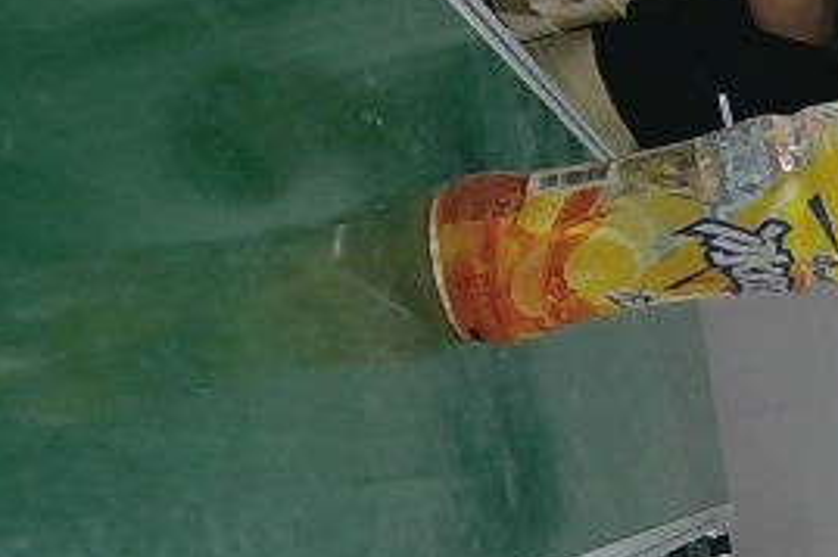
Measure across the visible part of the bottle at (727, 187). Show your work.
Actual size ~ 5.8 cm
Endpoints: (718, 133), (746, 289)
Size in pixels = sqrt((746 - 718)**2 + (289 - 133)**2) = 158 px
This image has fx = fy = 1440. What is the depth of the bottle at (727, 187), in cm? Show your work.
Distance = focal length * actual size / size in pixels = 1440 * 5.8 / 158 = 52.9 cm
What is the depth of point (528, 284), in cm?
53.2
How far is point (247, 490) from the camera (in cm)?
33.4
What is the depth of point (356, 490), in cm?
40.6
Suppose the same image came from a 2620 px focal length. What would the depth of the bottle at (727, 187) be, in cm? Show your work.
Distance = focal length * actual size / size in pixels = 2620 * 5.8 / 158 = 96.2 cm
